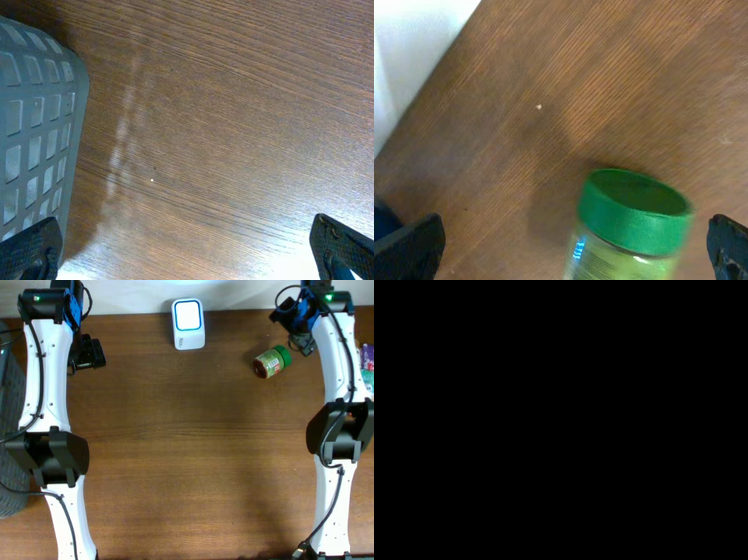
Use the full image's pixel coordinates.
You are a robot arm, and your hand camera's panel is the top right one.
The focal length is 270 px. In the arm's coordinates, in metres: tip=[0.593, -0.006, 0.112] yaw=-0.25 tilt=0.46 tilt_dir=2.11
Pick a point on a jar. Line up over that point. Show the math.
Jar: at (635, 210)
Going straight down, the gripper lands at: (623, 162)
Gap right in the picture ≈ 0.015 m
Gap up in the picture ≈ -0.017 m
Picture right, in the arm's axes = (cos(yaw), sin(yaw)) = (cos(-0.25), sin(-0.25)) = (0.969, -0.247)
Picture up, in the arm's axes = (-sin(yaw), cos(yaw)) = (0.247, 0.969)
Move = gap right × picture right + gap up × picture up = 0.015 × (0.969, -0.247) + (-0.017) × (0.247, 0.969) = (0.010, -0.020) m
Goal = tip + move = (0.593, -0.006) + (0.010, -0.020) = (0.603, -0.026) m
Distance to move = √(0.010² + (-0.020)²) = 0.022 m
Already lined up (within 0.02 m)? 0.022 ≥ 0.02, so no
